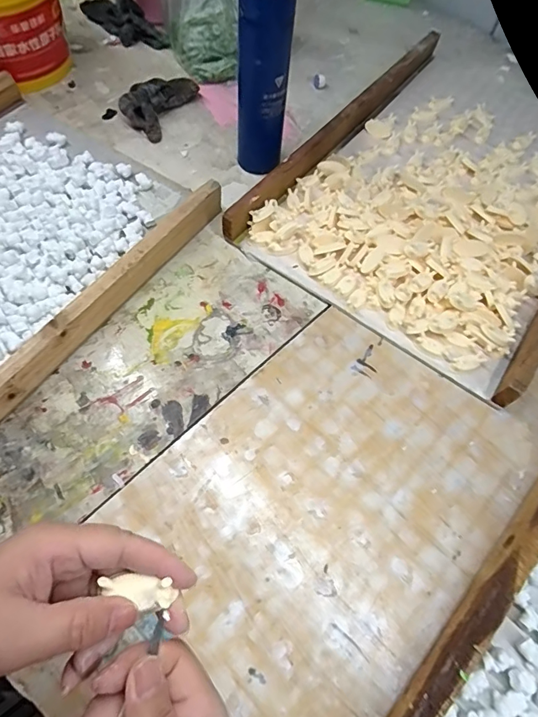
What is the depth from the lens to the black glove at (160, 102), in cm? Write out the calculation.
Edges: (184, 77), (139, 131)
Actual span parallel to the image plane ≈ 11.0 cm
Span in the image = √((184 − 139)² + (131 − 77)²) = 70 px
Focal length ≈ 440 px
Depth = focal length × actual span / span in the image = 440 × 11.0 / 70 = 69.1 cm
